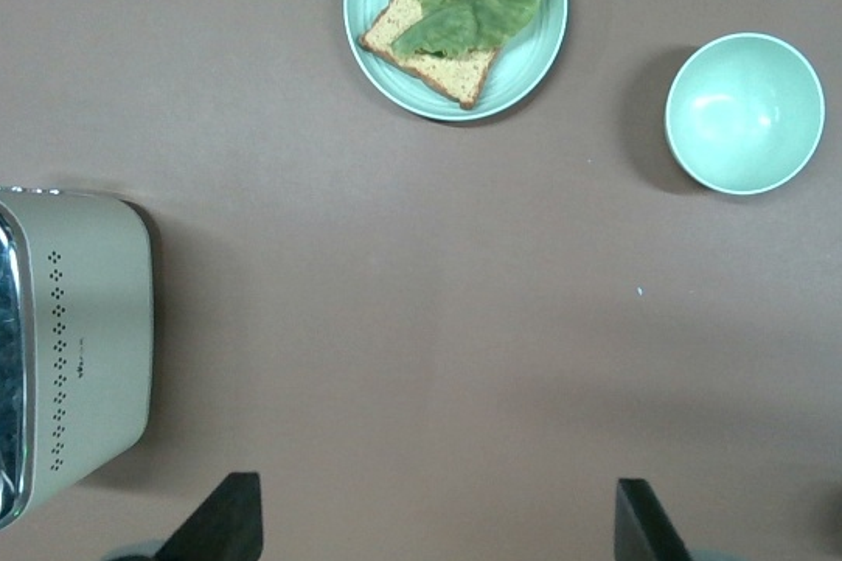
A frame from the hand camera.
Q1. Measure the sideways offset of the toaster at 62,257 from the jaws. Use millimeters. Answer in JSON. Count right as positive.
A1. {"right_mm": -303}

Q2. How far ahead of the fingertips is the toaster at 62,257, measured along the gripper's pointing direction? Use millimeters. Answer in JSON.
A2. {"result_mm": 292}

